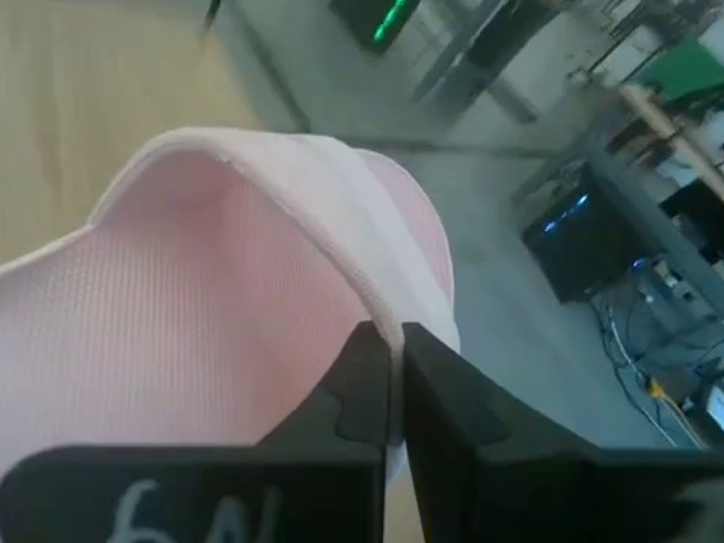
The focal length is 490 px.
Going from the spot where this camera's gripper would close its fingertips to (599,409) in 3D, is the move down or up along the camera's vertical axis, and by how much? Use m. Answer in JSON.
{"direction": "down", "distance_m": 0.619}

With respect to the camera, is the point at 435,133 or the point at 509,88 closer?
the point at 435,133

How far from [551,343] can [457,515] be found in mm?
2527

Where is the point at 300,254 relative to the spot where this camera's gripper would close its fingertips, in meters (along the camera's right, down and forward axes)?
(-0.025, -0.024, 0.055)

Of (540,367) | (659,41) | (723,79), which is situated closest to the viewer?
(540,367)

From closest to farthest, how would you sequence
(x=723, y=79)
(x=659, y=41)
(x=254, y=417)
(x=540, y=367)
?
(x=254, y=417) < (x=540, y=367) < (x=723, y=79) < (x=659, y=41)

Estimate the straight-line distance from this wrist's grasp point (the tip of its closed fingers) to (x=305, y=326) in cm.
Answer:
5.9

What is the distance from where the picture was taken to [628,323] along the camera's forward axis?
9.339ft

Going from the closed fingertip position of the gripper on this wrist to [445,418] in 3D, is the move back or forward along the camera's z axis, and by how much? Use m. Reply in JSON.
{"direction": "back", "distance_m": 0.043}

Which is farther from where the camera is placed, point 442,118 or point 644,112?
point 442,118

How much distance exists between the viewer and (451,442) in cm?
6.4

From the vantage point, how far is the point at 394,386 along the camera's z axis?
0.295 ft

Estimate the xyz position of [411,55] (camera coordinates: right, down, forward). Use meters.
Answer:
(0.320, -1.430, 3.263)

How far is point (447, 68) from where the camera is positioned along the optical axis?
3056 mm

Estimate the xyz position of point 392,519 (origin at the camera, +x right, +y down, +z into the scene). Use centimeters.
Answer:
(1.4, 11.4, 22.7)

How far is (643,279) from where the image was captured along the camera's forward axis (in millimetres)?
2871

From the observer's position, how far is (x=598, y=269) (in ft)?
8.393

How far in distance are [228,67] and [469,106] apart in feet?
11.176

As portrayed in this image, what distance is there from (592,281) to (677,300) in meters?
0.575

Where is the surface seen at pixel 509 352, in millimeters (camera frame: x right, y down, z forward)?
(637, 351, 2184)

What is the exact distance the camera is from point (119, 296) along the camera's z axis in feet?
0.517

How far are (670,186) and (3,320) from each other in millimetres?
3205

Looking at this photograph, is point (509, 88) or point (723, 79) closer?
point (723, 79)

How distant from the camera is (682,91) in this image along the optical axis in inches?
109.87

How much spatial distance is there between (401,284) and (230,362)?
7.6cm

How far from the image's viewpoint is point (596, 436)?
2.198 m

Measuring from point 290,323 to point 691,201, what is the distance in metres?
2.898
